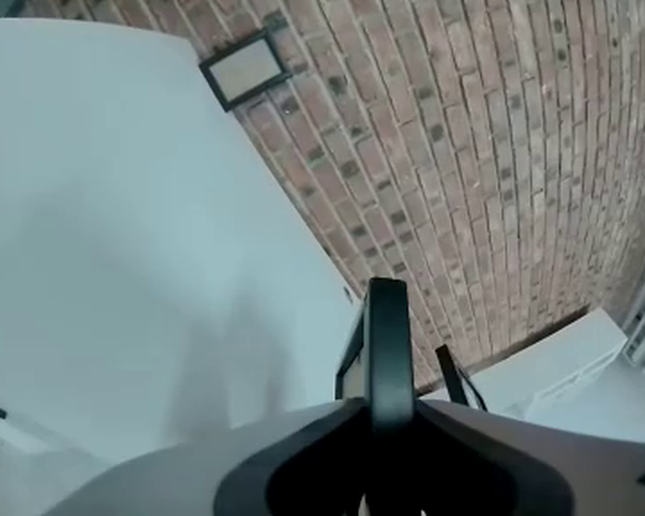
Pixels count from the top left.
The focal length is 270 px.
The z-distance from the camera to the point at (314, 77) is 20.5 in.
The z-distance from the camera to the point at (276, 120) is 22.6 in.
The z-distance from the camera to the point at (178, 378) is 7.7 in.
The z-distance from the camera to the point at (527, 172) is 25.7 in.
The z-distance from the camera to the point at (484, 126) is 22.7 in.
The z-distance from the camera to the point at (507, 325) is 44.9 in.
